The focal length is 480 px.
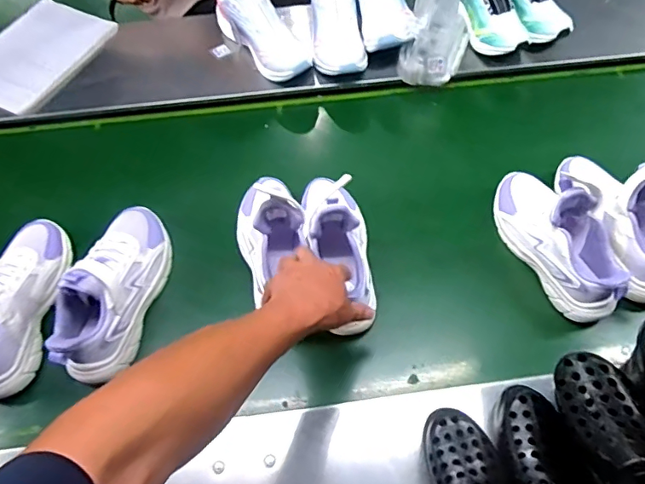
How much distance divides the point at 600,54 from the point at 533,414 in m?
0.729

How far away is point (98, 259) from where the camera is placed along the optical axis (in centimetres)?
67.8

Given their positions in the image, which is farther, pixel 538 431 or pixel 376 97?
pixel 376 97

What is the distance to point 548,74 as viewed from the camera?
900mm

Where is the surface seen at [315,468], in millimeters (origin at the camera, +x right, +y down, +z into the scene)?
(-7, 278, 592)

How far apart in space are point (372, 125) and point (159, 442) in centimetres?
70.3

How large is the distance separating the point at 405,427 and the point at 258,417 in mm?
189

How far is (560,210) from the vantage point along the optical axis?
0.619m

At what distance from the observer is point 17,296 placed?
664mm

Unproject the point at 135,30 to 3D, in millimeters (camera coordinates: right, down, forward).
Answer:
(-389, -445, 1044)

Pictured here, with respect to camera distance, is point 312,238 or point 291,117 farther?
point 291,117

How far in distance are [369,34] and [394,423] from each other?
0.662 m

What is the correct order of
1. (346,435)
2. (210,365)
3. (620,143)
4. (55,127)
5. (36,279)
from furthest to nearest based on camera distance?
(55,127) → (620,143) → (36,279) → (346,435) → (210,365)

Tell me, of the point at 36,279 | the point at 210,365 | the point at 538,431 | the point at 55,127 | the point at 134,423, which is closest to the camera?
the point at 134,423

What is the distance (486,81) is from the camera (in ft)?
2.975

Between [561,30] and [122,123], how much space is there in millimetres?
824

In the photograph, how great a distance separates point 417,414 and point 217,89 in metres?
0.767

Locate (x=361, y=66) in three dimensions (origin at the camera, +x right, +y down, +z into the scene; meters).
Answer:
(0.071, -0.311, 0.851)

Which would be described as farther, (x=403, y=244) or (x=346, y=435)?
(x=403, y=244)

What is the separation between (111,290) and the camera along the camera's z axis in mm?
650

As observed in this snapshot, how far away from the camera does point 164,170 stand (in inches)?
34.69

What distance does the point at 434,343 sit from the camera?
2.449ft

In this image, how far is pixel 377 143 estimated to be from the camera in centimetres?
88.4
